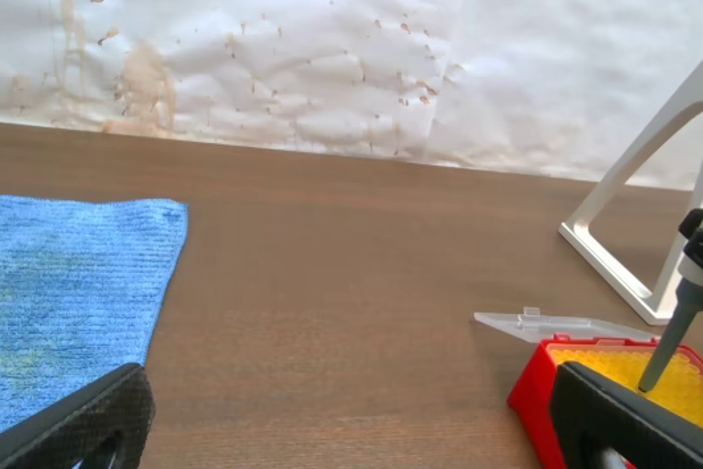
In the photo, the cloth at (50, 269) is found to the left of the gripper.
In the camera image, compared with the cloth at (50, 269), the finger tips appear lower.
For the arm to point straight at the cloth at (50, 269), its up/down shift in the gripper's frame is 10.1 cm down.
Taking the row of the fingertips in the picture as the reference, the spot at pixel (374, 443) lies below it.
